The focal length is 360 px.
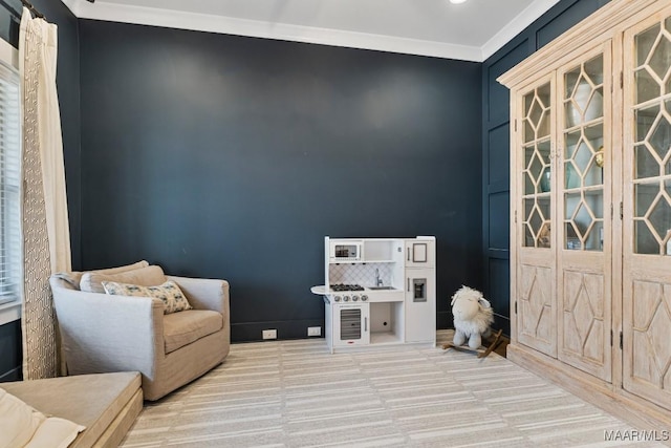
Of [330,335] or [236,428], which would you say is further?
[330,335]

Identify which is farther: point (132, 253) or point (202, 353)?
point (132, 253)

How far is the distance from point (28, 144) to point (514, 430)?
12.1ft

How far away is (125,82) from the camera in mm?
3553

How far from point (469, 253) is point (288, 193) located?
220 centimetres

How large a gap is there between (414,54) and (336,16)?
1.04m

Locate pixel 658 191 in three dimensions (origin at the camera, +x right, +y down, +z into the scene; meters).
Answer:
(1.84, -0.19, 2.07)

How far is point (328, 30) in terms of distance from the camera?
3848 millimetres

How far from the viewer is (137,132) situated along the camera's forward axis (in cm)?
358

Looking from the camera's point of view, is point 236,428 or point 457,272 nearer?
point 236,428

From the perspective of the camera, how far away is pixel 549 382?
9.04ft

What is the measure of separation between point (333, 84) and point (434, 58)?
1236 mm

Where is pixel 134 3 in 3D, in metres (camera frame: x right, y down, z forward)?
(-1.89, -2.07, 3.42)

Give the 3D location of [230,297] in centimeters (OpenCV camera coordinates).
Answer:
(-109, 76, 375)

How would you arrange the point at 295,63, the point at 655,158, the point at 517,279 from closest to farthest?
the point at 655,158
the point at 517,279
the point at 295,63

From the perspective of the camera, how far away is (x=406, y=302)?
3.58 meters

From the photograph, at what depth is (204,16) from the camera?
3.62 meters

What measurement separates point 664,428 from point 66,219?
13.9ft

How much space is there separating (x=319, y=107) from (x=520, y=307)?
2775 mm

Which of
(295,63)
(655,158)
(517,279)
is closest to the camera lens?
(655,158)

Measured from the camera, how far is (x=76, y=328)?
2.52m

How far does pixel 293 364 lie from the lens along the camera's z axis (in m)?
3.17

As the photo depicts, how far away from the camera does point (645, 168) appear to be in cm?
217
